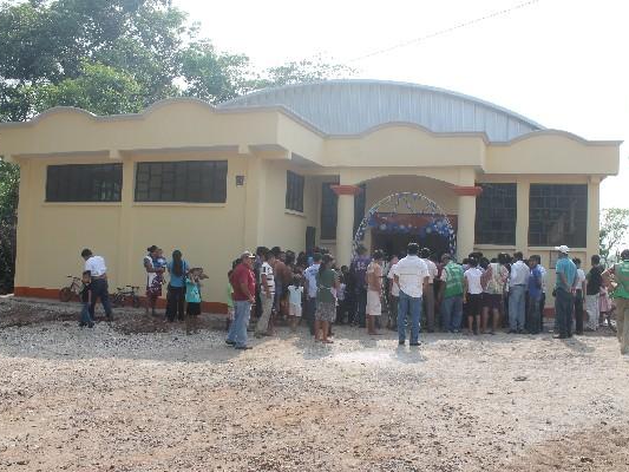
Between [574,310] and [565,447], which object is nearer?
[565,447]

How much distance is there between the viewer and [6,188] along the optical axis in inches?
846

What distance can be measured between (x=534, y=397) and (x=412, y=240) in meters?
10.1

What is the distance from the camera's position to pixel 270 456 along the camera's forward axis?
5.43m

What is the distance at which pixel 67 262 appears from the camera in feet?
55.4

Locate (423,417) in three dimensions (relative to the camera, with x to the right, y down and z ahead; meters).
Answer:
(1.05, 1.76, 6.43)

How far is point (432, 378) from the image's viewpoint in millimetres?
8251

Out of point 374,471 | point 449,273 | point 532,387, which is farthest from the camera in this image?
point 449,273

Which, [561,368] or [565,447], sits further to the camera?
[561,368]

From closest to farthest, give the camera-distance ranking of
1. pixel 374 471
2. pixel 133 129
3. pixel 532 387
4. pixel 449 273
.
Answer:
pixel 374 471, pixel 532 387, pixel 449 273, pixel 133 129

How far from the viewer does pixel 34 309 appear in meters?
15.0

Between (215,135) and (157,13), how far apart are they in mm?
23366

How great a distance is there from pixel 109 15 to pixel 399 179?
22.0 metres

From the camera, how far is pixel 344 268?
13818mm

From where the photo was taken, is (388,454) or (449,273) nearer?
(388,454)

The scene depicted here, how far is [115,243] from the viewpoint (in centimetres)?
1618

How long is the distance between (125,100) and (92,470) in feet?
69.5

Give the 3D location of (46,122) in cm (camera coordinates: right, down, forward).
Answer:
(-677, -288, 1676)

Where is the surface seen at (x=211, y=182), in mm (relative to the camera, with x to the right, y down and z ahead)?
(-2376, -1243, 15347)

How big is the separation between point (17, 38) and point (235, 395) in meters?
27.6

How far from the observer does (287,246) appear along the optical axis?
16488 millimetres

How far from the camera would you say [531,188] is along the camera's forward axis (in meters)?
16.9

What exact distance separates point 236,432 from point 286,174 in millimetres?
10772
